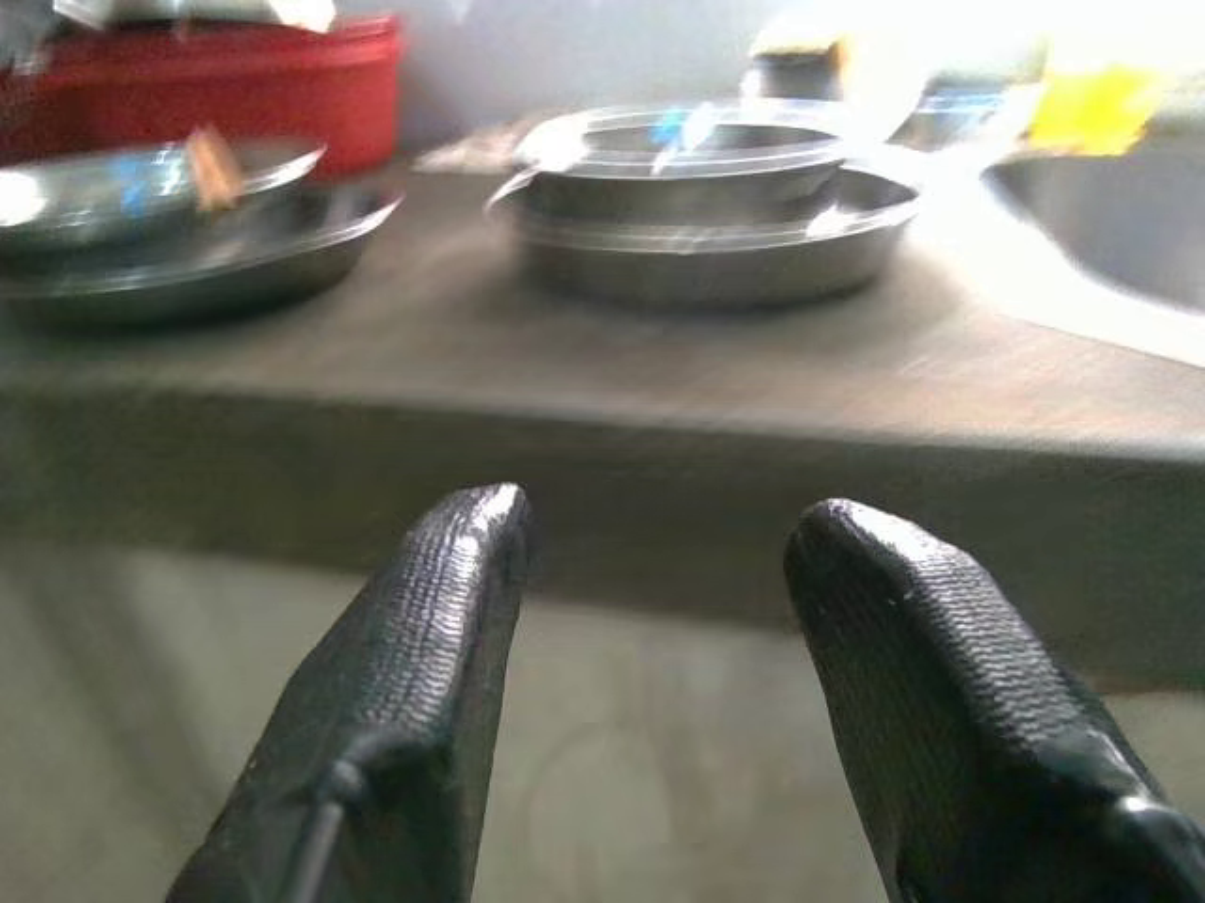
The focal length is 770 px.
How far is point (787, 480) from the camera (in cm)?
21.1
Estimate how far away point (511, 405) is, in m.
0.229
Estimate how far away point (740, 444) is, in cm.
21.0
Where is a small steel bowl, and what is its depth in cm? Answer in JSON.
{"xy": [776, 177], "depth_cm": 28.4}
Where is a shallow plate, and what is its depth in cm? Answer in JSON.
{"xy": [266, 254], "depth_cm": 28.9}
